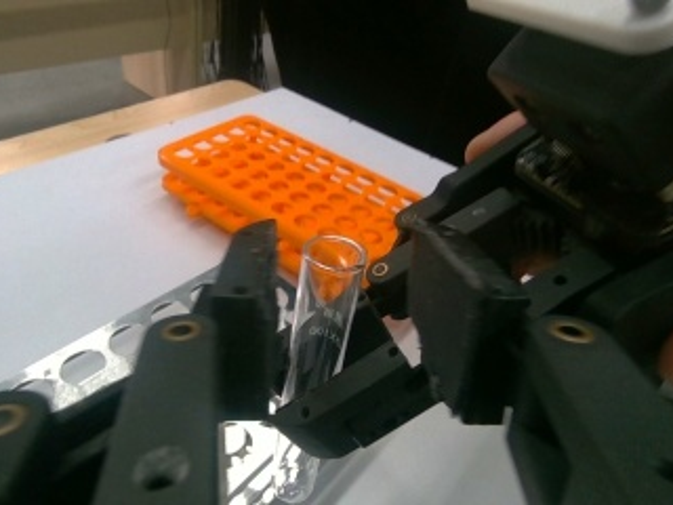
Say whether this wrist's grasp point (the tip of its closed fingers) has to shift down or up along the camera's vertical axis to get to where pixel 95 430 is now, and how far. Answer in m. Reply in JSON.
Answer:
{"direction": "down", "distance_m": 0.025}

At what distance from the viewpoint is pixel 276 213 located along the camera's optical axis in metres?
0.344

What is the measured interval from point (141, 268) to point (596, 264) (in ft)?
1.030

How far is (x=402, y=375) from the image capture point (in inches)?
4.50

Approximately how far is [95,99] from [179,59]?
541 mm

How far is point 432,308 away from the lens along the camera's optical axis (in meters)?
0.095

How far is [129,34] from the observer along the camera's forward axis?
150.3 centimetres

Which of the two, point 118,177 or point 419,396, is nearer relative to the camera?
point 419,396

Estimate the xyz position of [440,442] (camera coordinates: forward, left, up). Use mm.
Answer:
(279, -62, -114)

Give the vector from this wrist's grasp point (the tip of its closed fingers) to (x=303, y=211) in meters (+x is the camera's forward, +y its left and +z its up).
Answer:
(0.240, 0.026, 0.034)

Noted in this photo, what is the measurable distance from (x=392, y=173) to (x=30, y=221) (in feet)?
1.181

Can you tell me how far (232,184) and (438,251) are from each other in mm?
300

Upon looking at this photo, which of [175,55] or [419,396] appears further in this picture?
[175,55]

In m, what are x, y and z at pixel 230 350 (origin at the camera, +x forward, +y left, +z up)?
(0.080, 0.019, -0.017)

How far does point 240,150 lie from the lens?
421mm

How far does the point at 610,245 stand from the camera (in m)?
0.112

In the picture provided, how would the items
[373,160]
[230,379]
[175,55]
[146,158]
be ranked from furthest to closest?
1. [175,55]
2. [373,160]
3. [146,158]
4. [230,379]

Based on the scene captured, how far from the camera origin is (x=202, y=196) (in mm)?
390

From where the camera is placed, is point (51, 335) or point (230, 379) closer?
point (230, 379)

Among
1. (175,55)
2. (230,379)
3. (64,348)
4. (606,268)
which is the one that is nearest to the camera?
(230,379)

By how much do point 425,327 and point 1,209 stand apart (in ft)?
1.320

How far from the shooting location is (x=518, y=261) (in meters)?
0.153

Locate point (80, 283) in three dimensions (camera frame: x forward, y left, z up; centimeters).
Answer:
(31.9, 18.7, -2.2)

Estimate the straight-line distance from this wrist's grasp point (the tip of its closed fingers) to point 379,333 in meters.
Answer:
0.035

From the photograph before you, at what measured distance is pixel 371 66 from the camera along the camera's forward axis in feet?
3.978

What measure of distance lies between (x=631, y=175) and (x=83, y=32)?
1697mm

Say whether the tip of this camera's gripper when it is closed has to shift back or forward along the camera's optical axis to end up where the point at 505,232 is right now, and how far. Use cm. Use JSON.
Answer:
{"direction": "forward", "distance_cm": 3.3}
